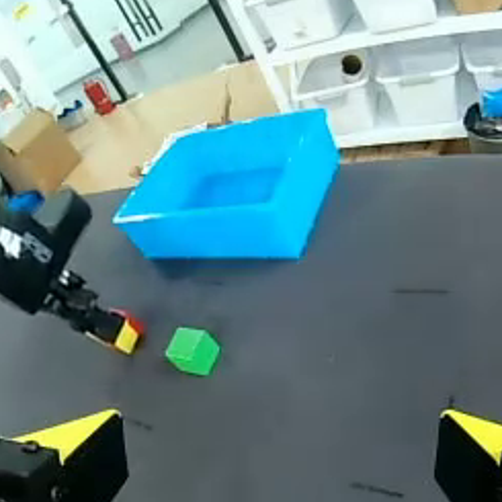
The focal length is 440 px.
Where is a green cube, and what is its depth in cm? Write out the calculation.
Position in the image: (193, 349)
Edges: (171, 341), (218, 361)
Size in the image = sqrt((218 - 171)^2 + (361 - 341)^2) = 51 px
True size: about 4.4 cm
Distance = focal length * true size / size in the image = 440 * 4.4 / 51 = 38.0 cm
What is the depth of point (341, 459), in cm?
27.0
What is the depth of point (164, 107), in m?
3.165
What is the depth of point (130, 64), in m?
3.680
